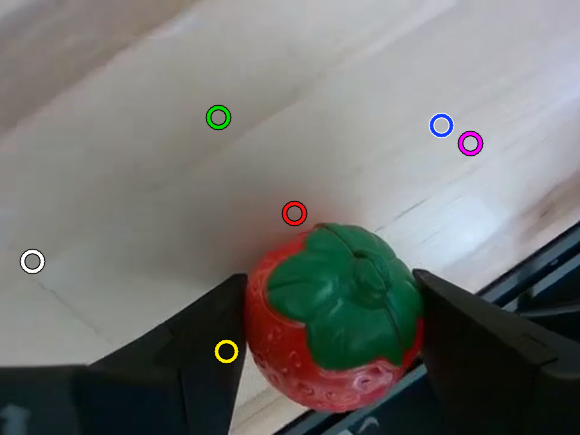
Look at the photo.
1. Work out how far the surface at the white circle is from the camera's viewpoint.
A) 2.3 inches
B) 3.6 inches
B) 3.6 inches
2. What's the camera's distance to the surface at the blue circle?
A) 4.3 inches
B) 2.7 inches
A) 4.3 inches
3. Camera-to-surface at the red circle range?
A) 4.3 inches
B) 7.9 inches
A) 4.3 inches
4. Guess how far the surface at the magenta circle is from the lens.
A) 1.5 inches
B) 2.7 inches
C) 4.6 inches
C) 4.6 inches
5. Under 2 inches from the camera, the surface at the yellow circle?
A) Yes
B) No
B) No
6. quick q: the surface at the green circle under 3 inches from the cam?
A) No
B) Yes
A) No
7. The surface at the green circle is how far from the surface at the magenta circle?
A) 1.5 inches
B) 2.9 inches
B) 2.9 inches
